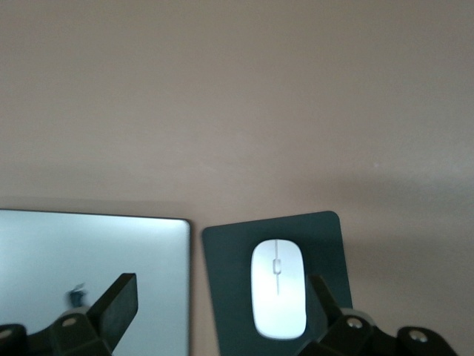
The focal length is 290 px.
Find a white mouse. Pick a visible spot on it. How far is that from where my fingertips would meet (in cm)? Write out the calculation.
Where the fingertips would meet: pixel (221, 289), depth: about 16.4 cm
White mouse: pixel (278, 296), depth: about 30.7 cm
Forward = object depth - fingertip depth = 30.7 - 16.4 = 14.3 cm
Right of the fingertips: about 5.3 cm
Down from the fingertips: about 6.1 cm
Distance = sqrt(forward^2 + right^2 + down^2) = sqrt(14.3^2 + 5.3^2 + 6.1^2) = 16.4 cm
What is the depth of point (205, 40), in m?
0.341
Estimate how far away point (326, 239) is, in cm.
32.0
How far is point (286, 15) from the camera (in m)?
0.325
